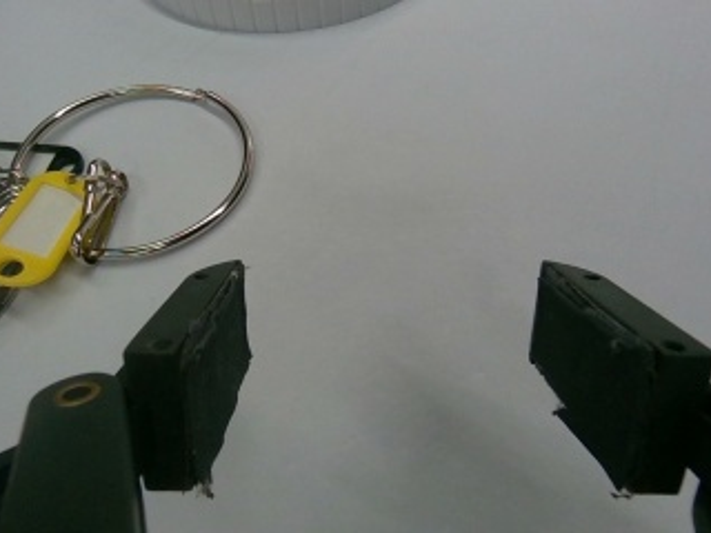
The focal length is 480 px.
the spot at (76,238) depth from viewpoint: 154mm
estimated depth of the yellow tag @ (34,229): 151mm
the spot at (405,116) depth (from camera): 194mm
